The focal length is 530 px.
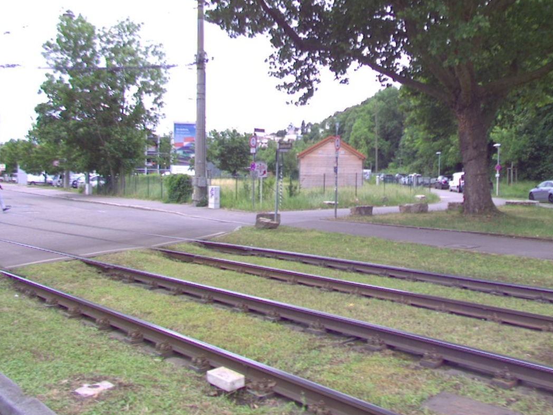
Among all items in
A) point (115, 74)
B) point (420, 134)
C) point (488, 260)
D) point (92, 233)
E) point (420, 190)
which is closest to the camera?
point (488, 260)

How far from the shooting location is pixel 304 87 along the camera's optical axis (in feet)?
69.9

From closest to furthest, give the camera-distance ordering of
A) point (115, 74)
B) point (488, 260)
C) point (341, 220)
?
point (488, 260)
point (341, 220)
point (115, 74)

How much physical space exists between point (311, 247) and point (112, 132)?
35.8 metres

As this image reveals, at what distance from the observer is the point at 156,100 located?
46395mm

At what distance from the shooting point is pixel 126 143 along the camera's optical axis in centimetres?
4318

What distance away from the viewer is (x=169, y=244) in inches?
470

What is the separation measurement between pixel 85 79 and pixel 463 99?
31751 millimetres

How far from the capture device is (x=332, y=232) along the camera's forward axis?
47.0 ft

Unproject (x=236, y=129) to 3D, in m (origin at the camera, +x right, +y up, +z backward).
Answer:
(-5.38, 10.50, -74.13)

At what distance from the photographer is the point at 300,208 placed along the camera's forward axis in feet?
80.7

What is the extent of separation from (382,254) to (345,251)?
91 cm

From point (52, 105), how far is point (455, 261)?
3926 cm

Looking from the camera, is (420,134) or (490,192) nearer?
(490,192)

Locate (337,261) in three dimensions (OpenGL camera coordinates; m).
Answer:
(1.21, -1.01, -10.18)

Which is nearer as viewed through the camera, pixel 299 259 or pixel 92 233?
pixel 299 259

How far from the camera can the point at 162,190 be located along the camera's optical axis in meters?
35.6

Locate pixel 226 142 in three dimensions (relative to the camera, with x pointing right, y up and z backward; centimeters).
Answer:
(-646, 829, -7044)

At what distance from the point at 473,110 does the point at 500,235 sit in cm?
622

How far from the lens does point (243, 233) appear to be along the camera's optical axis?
1395 centimetres

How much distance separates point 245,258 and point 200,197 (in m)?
19.4

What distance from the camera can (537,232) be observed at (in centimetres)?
1306

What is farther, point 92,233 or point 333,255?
point 92,233
